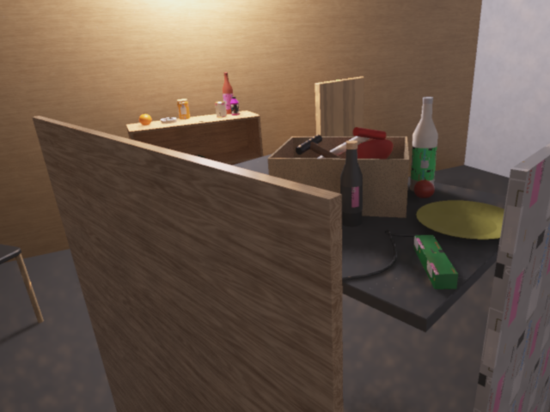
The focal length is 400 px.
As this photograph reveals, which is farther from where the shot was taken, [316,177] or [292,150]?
[292,150]

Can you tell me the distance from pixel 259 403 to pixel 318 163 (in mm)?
664

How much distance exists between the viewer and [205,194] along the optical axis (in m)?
0.604

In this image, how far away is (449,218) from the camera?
1.090 m

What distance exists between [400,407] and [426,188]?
3.078 ft

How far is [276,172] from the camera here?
3.887 feet

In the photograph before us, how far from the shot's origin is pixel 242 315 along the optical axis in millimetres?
632

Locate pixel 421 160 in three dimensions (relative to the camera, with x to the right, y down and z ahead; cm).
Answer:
(47.0, -14.8, 126.3)

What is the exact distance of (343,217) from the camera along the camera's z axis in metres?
1.098

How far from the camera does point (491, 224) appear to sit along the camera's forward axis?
1.036 m

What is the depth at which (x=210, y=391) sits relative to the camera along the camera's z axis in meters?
0.830

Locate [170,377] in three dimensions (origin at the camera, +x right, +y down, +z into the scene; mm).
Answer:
(-258, 425, 1001)

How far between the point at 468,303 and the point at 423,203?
1.260 meters

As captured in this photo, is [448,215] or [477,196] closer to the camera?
[448,215]

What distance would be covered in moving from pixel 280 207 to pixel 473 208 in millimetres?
854

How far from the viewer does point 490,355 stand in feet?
2.043

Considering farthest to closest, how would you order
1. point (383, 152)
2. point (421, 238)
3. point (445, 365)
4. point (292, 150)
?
point (445, 365) > point (292, 150) > point (383, 152) > point (421, 238)
